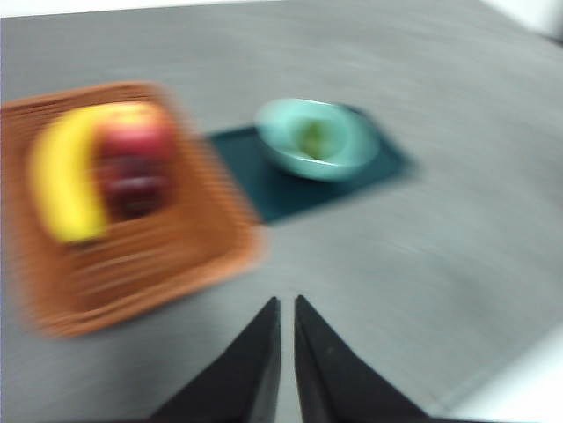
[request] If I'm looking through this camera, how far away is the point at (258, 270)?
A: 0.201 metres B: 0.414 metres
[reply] B: 0.414 metres
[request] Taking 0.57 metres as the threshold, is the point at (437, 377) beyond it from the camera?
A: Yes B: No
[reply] B: No
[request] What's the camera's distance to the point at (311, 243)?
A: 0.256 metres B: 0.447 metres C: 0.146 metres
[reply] B: 0.447 metres
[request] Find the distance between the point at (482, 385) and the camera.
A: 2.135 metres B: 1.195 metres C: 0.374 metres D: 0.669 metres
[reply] C: 0.374 metres
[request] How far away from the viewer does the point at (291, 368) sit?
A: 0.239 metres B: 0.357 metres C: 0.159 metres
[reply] B: 0.357 metres
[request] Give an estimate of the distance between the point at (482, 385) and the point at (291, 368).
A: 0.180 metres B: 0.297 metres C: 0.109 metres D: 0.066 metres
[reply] A: 0.180 metres
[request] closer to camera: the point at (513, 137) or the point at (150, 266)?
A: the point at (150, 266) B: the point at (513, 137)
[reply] A: the point at (150, 266)
